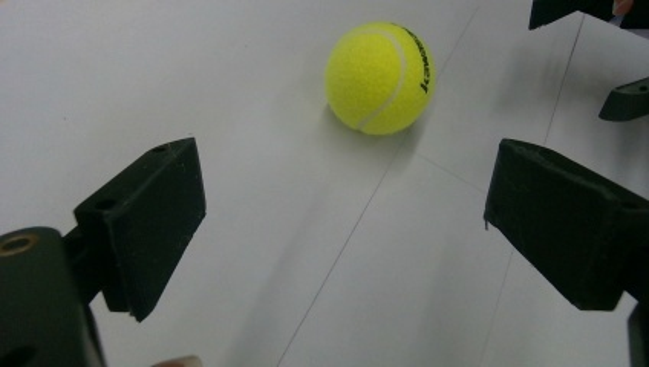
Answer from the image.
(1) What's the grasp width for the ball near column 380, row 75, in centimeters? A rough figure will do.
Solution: Probably around 6 centimeters.
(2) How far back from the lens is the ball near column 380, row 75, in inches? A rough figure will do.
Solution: Depth: 7 inches.
